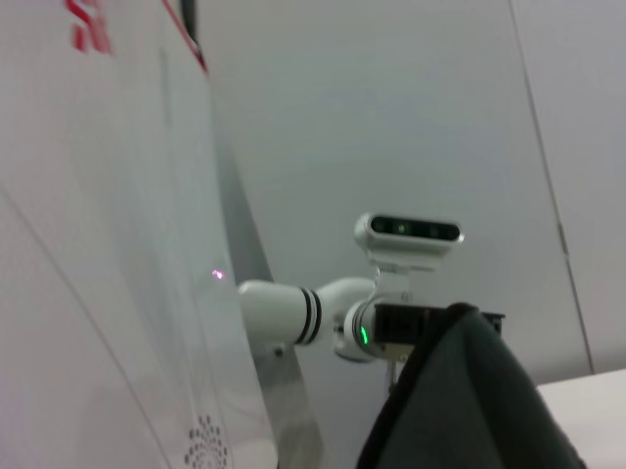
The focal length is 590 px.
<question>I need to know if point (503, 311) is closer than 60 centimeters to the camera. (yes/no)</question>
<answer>No</answer>
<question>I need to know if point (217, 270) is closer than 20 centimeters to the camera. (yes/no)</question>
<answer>No</answer>
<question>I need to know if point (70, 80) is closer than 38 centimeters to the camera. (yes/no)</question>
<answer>Yes</answer>
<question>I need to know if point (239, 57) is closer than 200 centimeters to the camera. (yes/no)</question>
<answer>Yes</answer>
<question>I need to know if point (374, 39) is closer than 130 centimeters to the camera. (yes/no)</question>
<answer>Yes</answer>
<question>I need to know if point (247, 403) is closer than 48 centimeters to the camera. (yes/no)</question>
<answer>Yes</answer>
